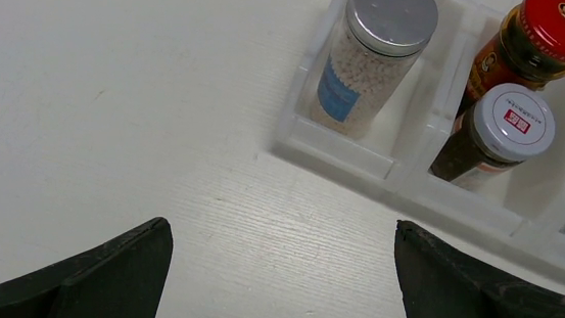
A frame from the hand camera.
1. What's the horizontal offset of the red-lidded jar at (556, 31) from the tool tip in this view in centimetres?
18.7 to the right
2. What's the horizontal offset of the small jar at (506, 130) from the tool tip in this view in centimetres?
16.0 to the right
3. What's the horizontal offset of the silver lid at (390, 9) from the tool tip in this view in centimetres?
6.3 to the right
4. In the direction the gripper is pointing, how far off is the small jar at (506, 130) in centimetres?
13.6
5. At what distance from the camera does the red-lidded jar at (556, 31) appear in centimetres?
27.9
